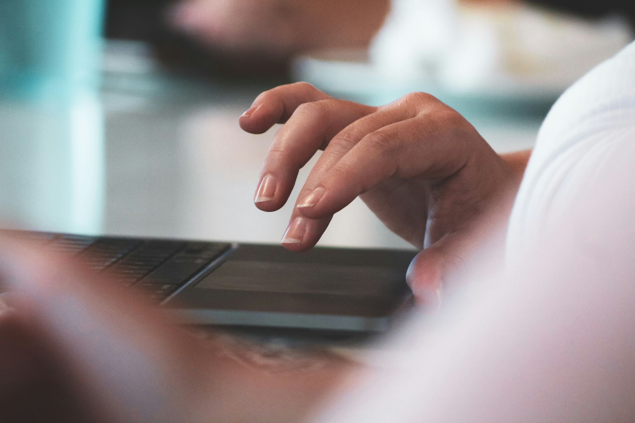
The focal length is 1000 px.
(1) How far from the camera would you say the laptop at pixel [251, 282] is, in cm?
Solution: It's about 51.6 cm away.
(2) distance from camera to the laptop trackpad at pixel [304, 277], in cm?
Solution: Looks like 53.4 cm.
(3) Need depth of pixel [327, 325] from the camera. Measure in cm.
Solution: The depth is 47.1 cm.
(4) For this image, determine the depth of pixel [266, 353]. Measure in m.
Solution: 0.470 m or so.
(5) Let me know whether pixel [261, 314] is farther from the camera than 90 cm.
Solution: No
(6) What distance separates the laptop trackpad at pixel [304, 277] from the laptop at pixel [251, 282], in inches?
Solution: Best guess: 1.3 in.
